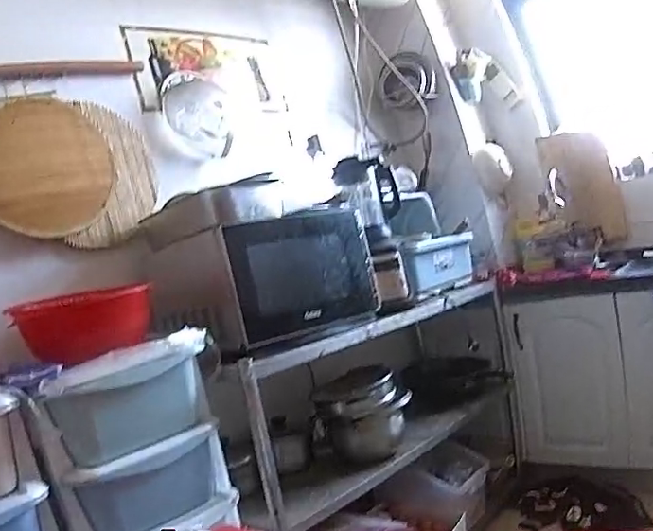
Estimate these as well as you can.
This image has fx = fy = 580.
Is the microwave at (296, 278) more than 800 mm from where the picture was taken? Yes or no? Yes.
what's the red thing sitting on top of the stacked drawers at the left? a plastic basin or colander
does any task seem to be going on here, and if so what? none clear, just a kitchen view
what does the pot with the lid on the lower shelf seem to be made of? it looks like it's made of shiny metal, probably stainless steel.
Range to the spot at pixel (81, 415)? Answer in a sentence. The spot at pixel (81, 415) appears at a camera distance of 882 mm.
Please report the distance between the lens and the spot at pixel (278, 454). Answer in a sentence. The image puts the spot at pixel (278, 454) at a depth of 1410 mm.
